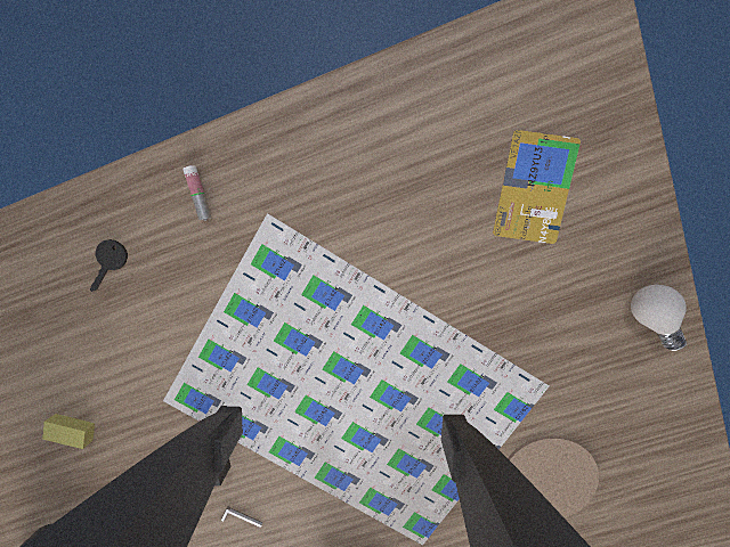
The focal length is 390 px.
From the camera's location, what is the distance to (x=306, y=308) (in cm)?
35.3

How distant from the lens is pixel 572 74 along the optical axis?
30.6 centimetres

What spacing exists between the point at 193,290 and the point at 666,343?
0.408 m

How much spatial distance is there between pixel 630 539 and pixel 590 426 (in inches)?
5.30

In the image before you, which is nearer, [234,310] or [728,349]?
[234,310]

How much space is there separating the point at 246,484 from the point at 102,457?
0.147m

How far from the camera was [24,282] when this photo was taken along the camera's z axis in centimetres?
35.8

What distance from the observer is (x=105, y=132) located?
950 millimetres

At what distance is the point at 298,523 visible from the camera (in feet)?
1.316

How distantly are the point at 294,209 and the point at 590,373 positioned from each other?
30.2 centimetres

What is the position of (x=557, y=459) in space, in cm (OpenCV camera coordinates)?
(18.1, 17.6, 37.1)

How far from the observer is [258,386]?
0.371 meters

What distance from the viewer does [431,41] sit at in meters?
0.305

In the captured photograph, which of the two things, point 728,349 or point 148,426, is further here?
point 728,349

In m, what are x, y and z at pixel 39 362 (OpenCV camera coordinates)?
(-0.310, 0.085, 0.374)

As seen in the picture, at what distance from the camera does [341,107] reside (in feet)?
1.041
